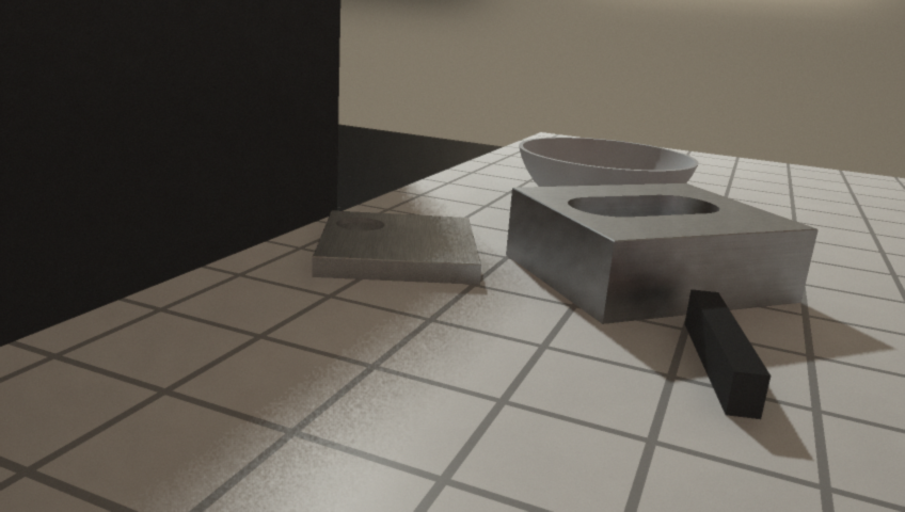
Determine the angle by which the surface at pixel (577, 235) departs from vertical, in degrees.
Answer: 0
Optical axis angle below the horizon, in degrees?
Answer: 18
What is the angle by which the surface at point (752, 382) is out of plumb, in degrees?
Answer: 0
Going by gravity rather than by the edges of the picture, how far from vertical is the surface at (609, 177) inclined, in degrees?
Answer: 20
